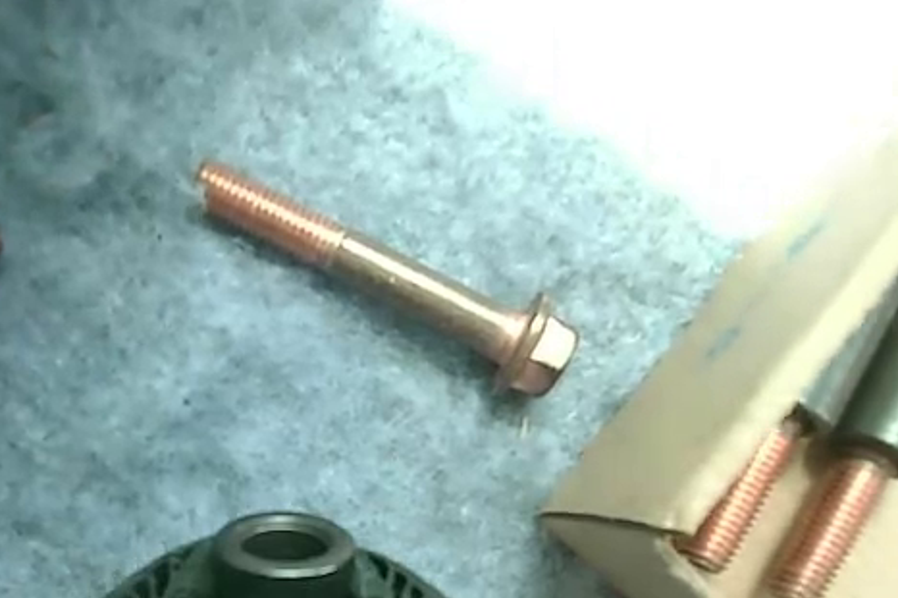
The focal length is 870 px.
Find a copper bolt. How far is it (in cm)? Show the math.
Pixel: (530, 346)
Opposite edges: (241, 173), (563, 367)
Apparent size = √((563 − 241)² + (367 − 173)²) = 376 px
Physical size ≈ 6.9 cm
Depth = focal length × physical size / apparent size = 870 × 6.9 / 376 = 16.0 cm
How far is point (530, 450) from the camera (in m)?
0.164
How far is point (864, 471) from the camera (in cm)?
15.9
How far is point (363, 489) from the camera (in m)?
0.160
